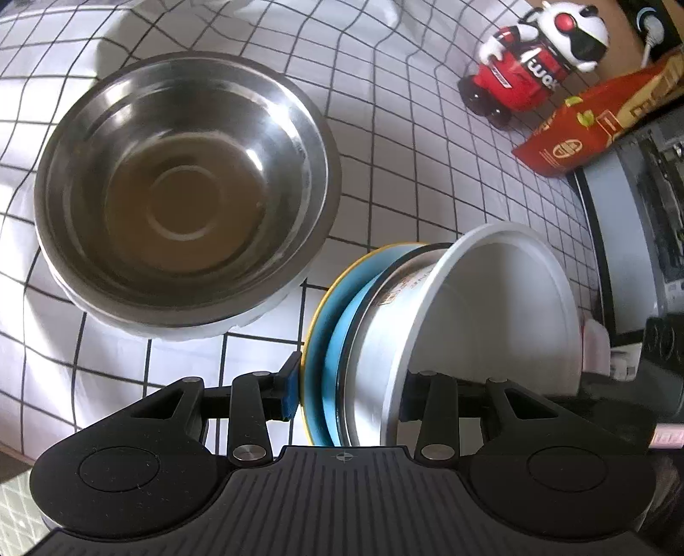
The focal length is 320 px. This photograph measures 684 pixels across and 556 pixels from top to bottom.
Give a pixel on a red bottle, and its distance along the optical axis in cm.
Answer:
(522,69), 27.5 cm

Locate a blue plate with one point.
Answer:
[338,342]

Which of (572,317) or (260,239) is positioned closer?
(572,317)

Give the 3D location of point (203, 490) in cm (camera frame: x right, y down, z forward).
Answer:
(-2.5, 3.8, 4.5)

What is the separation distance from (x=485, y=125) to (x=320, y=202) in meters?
0.348

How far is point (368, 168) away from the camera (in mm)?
265

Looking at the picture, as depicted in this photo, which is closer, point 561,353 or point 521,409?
point 521,409

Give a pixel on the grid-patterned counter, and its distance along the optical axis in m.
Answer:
(406, 171), 0.283 m

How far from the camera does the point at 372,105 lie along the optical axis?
0.944 ft

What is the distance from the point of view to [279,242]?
0.589 feet

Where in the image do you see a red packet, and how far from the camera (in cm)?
(577, 128), 30.0 cm

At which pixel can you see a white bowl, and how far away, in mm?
[505,308], 160 mm

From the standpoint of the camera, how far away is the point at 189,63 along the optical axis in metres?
0.150

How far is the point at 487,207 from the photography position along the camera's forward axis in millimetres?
325

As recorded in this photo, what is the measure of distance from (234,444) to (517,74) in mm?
436

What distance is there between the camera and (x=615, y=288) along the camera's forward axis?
370mm

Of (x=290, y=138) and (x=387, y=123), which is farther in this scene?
(x=387, y=123)

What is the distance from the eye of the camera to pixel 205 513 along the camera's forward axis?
0.130 feet

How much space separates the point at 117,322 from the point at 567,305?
0.219 meters

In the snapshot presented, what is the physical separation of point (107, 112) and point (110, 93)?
13mm

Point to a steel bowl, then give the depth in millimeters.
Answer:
[184, 193], 185 millimeters

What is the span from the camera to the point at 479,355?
0.564 feet

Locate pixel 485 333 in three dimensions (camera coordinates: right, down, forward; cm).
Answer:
(8.3, 3.0, 16.9)
